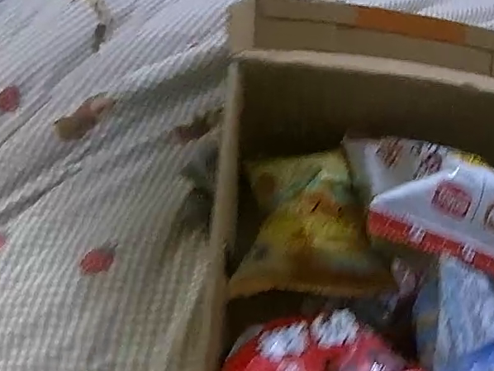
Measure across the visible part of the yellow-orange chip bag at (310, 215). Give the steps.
Actual size ~ 7.7 cm
Edge pixels: (310, 155), (311, 293)
Size in pixels = sqrt((311 - 310)**2 + (293 - 155)**2) = 138 px
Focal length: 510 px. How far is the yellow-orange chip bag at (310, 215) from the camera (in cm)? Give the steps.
Distance = focal length * actual size / size in pixels = 510 * 7.7 / 138 = 28.5 cm
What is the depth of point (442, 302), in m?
0.216
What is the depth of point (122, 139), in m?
0.394
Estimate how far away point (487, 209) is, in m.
0.226
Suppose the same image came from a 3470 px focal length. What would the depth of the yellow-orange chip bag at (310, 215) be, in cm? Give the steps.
Distance = focal length * actual size / size in pixels = 3470 * 7.7 / 138 = 193.6 cm
